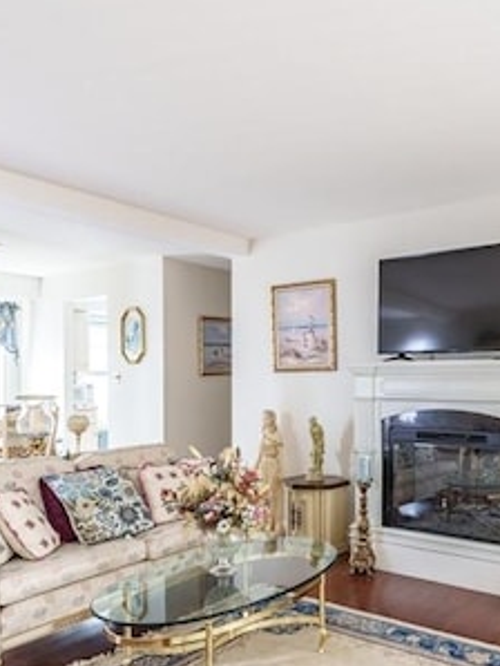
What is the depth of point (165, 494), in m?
3.590
